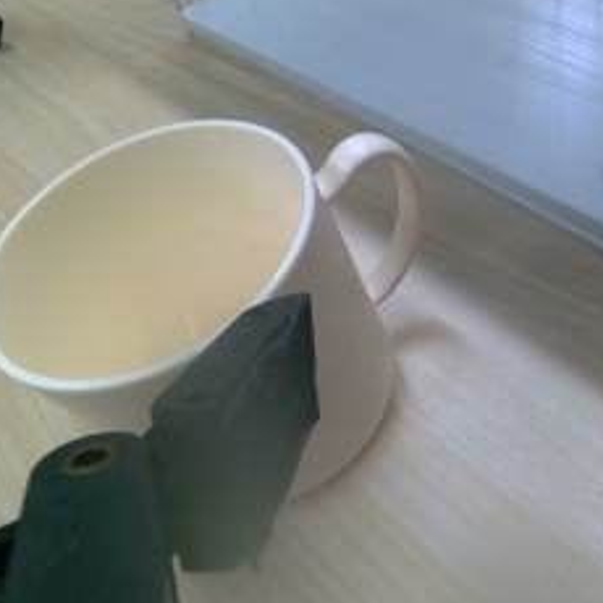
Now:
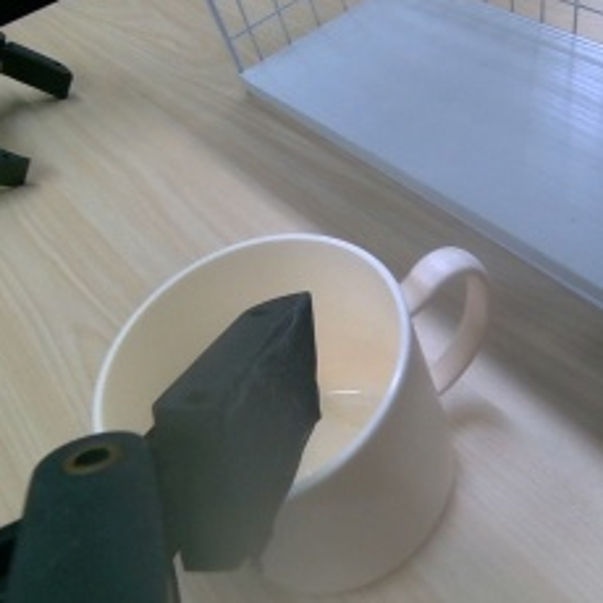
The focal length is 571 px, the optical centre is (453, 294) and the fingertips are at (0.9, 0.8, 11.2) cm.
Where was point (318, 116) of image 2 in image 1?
[260, 48]
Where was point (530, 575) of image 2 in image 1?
[473, 478]
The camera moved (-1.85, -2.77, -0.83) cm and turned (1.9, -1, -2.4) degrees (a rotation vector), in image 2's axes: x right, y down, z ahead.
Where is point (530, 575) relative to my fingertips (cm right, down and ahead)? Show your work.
In image 1: (473, 478)
Lens distortion: small
With the camera's turn undone = (473, 478) rotated by (-1.9, 1, 2.4) degrees = (475, 500)
Disparity in y = 500 − 575 = -75 px
Pixels from centre = 500 − 294 = 206 px
Depth = (focal length × move down − pixels from centre × move ahead) ÷ disparity = (571 × (-2.77) − 206 × (-0.83)) ÷ (-75) = (-1581.67 − (-170.98)) ÷ (-75) = -1410.69 ÷ (-75) = 18.8 cm
Right of the camera = (x − centre x) × depth ÷ focal length = (530 − 453) × 18.8 ÷ 571 = 2.5 cm
Down from the camera = (y − centre y) × depth ÷ focal length = (575 − 294) × 18.8 ÷ 571 = 9.3 cm
From the fingertips = (right, down, depth) − fingertips = (2.5, 9.3, 18.8) − (0.9, 0.8, 11.2) = (1.6, 8.5, 7.6) cm
Between the fingers? no
